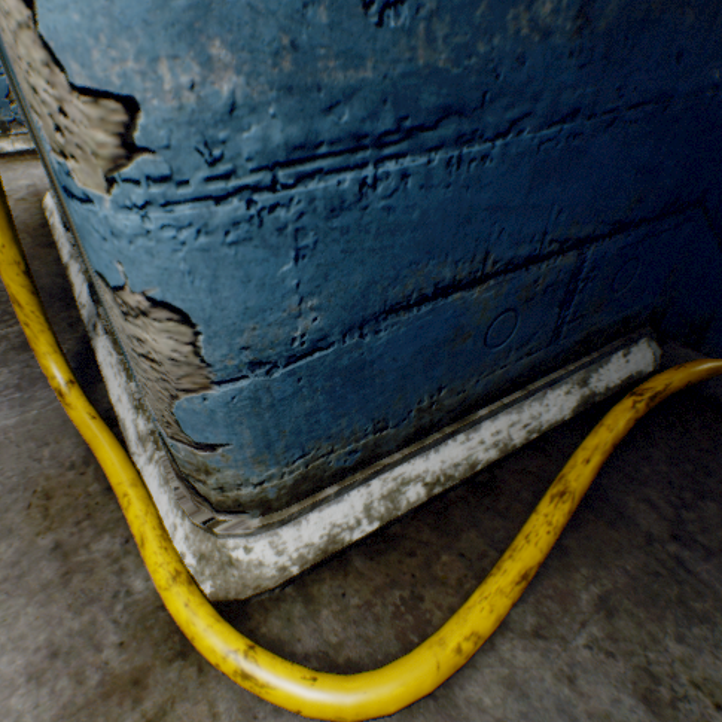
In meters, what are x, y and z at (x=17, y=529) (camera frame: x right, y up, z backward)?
(-0.98, -0.48, -1.28)

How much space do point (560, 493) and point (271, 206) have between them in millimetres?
1054

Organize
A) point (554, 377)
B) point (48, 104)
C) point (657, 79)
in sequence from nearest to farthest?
1. point (48, 104)
2. point (657, 79)
3. point (554, 377)

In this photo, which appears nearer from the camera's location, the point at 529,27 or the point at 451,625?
the point at 529,27

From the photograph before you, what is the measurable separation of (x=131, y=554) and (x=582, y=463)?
1.27 m

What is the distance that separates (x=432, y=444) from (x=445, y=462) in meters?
0.08

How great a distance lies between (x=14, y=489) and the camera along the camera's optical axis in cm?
139

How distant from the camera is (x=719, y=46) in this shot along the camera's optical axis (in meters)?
1.15

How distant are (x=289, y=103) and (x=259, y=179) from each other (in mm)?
107

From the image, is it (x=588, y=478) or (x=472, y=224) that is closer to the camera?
(x=472, y=224)

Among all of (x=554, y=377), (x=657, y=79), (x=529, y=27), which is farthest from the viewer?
(x=554, y=377)

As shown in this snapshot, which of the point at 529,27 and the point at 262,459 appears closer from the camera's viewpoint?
the point at 529,27

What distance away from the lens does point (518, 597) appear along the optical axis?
111 centimetres

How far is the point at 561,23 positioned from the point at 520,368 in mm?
844

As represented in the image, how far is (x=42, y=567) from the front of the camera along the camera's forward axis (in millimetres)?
1195

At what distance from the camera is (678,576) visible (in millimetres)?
1220

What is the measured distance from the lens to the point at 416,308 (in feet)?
3.40

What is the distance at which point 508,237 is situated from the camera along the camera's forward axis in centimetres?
108

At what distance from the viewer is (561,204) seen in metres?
1.13

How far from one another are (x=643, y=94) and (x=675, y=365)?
1.01 meters

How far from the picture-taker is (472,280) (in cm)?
109

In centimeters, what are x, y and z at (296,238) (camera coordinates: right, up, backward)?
(-11, 20, -78)

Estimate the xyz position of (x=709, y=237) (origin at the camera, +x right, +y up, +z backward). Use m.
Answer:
(1.15, 0.41, -1.68)
